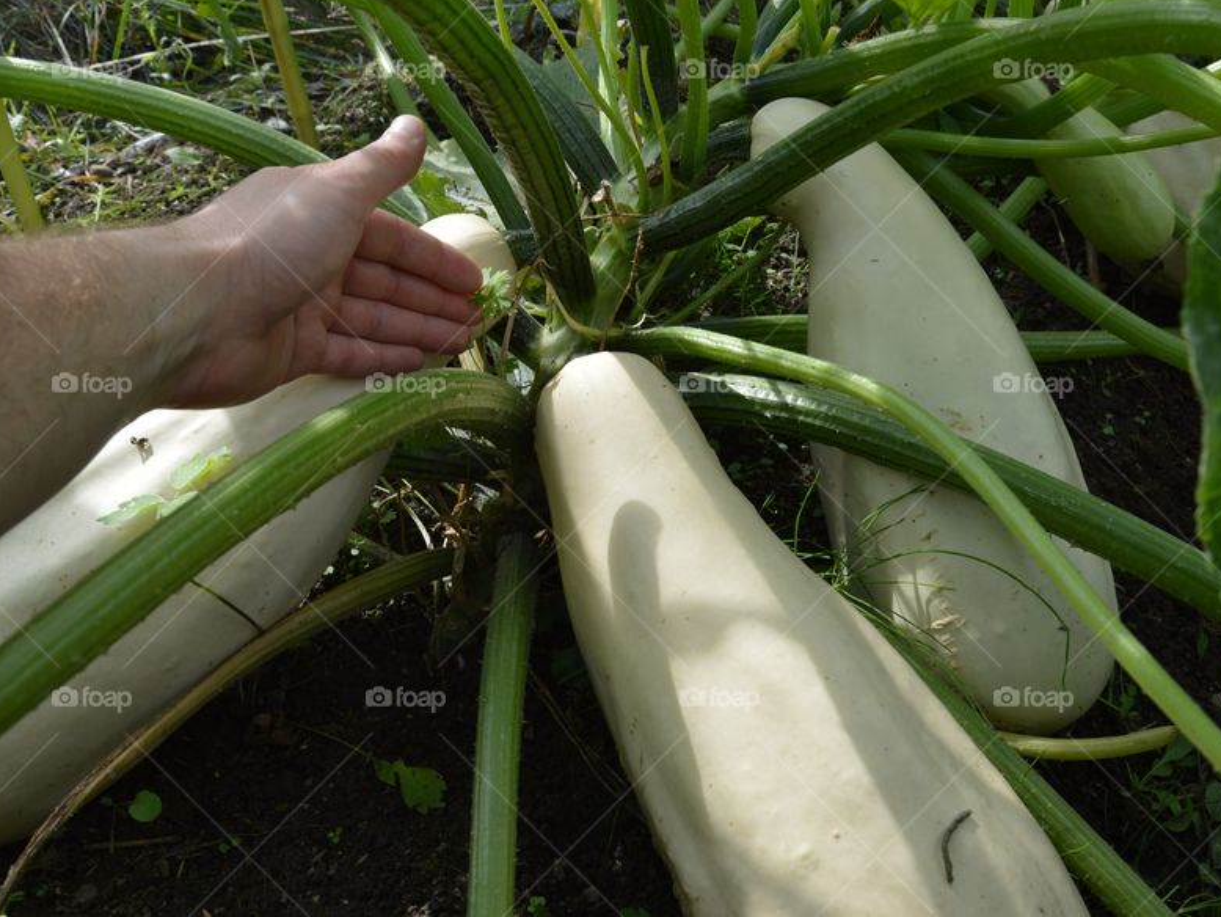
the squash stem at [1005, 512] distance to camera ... 986 mm
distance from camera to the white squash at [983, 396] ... 1191 mm
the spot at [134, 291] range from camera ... 1069 mm
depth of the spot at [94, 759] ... 1115 mm
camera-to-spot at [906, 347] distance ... 1201 mm
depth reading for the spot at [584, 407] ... 1144 mm
